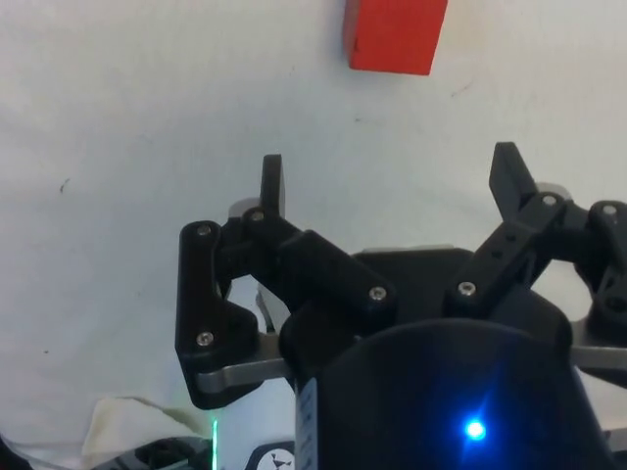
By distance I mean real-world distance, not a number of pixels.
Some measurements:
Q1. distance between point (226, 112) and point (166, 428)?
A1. 16 in

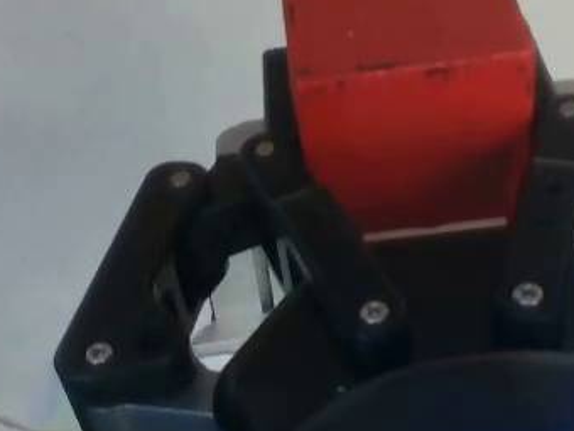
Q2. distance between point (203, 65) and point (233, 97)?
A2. 1 in

